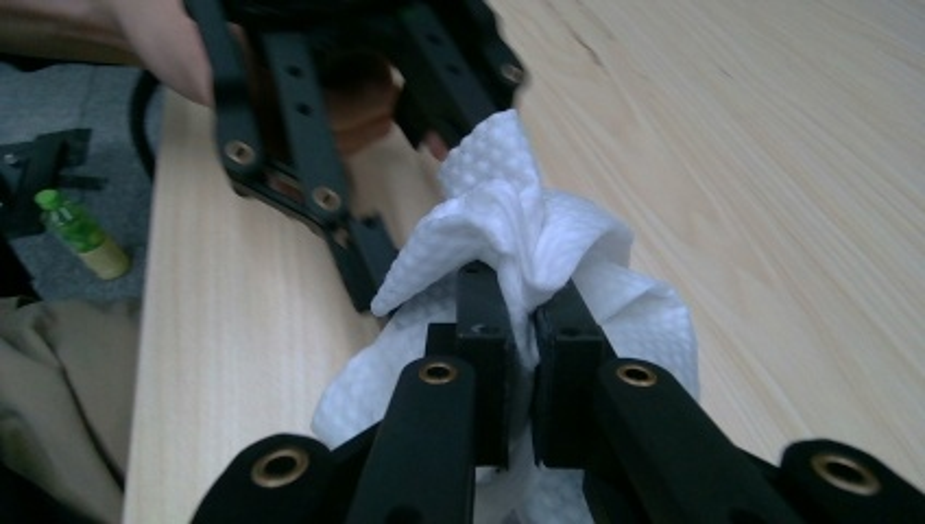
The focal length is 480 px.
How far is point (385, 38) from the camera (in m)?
0.143
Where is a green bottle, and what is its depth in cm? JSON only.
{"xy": [68, 221], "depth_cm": 84.0}
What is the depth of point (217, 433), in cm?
15.9
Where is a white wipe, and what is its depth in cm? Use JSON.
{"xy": [511, 223], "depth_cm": 9.0}
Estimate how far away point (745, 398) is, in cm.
17.7
